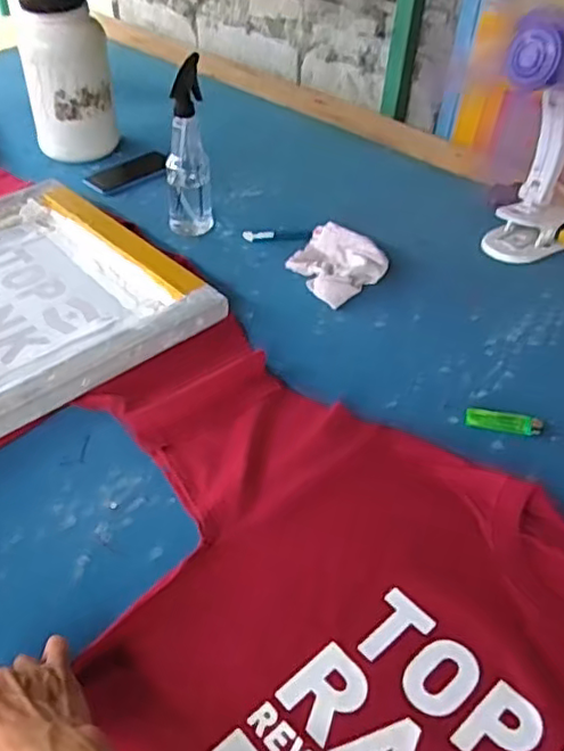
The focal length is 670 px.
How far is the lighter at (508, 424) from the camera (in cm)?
73.0
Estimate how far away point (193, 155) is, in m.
0.966
